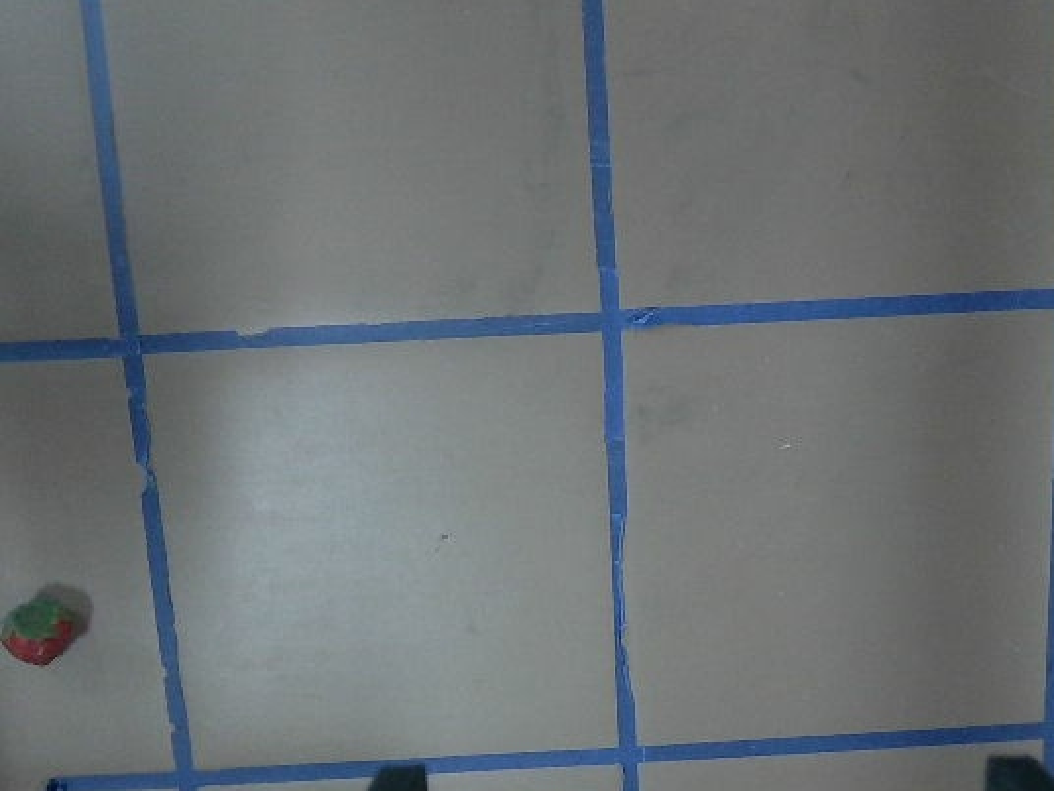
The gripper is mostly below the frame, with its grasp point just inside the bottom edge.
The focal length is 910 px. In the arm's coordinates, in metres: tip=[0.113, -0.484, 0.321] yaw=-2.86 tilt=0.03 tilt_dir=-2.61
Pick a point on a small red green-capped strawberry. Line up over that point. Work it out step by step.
Small red green-capped strawberry: pixel (36, 632)
Spot straight below the gripper: (642, 504)
Gap right in the picture: about -0.311 m
Gap up in the picture: about -0.056 m
Picture right, in the arm's axes = (cos(yaw), sin(yaw)) = (cos(-2.86), sin(-2.86)) = (-0.961, -0.278)
Picture up, in the arm's axes = (-sin(yaw), cos(yaw)) = (0.278, -0.961)
Move = gap right * picture right + gap up * picture up = -0.311 * (-0.961, -0.278) + (-0.056) * (0.278, -0.961) = (0.283, 0.140) m
Target = tip + move = (0.113, -0.484) + (0.283, 0.140) = (0.396, -0.344) m
Length of the move = sqrt(0.283^2 + 0.140^2) = 0.316 m
Lined up before moving (within 0.02 m)? 0.316 >= 0.02, so no
